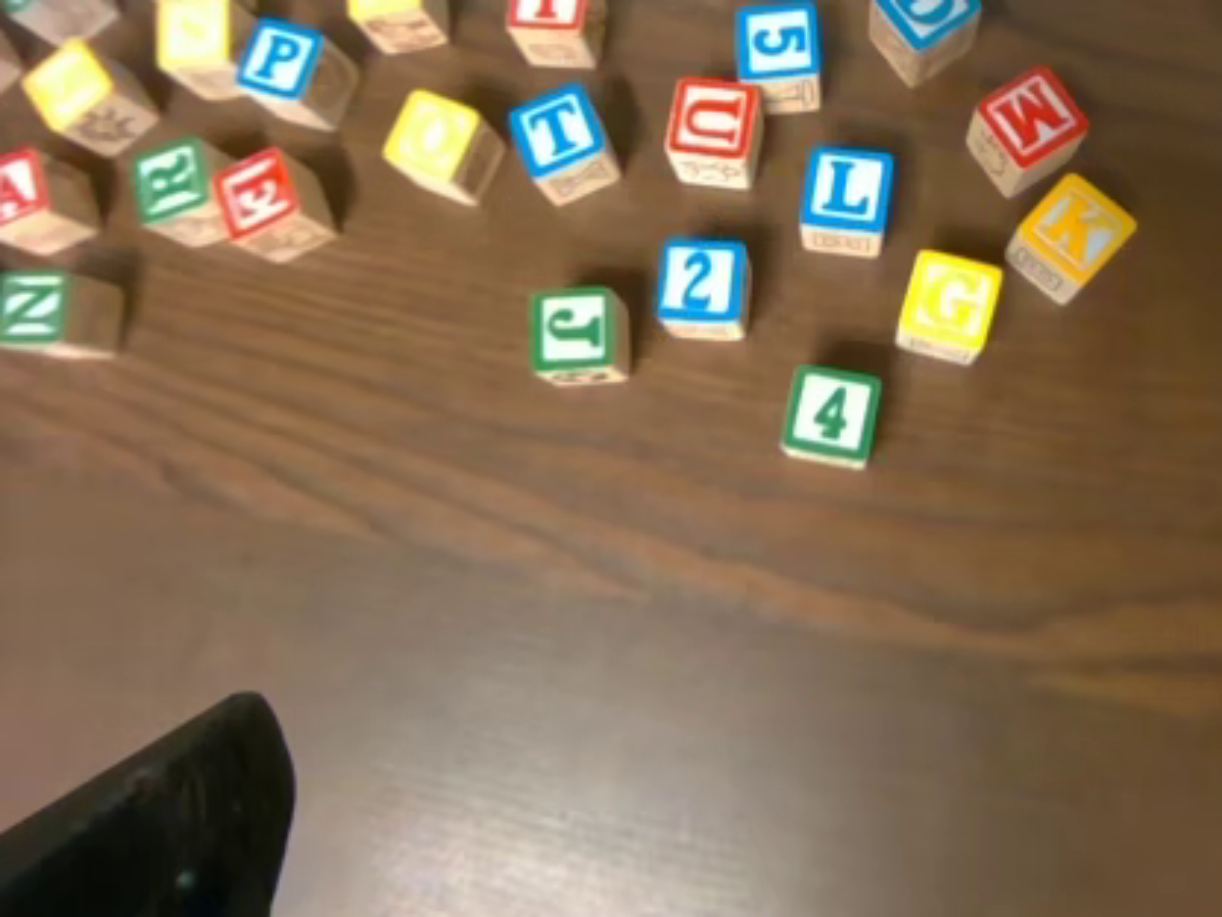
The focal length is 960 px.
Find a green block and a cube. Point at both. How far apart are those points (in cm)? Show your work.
Green block: pixel (835, 395), depth ≈ 33.2 cm
Cube: pixel (559, 136), depth ≈ 35.8 cm
Difference in the image plane ≈ 14.0 cm
Depth difference = 35.8 - 33.2 = 2.6 cm
Distance = √(difference in the image plane² + depth difference²) = √(14.0² + 2.6²) = 14.2 cm
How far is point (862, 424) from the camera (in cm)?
32.9
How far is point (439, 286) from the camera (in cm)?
38.6
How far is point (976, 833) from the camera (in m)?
0.333
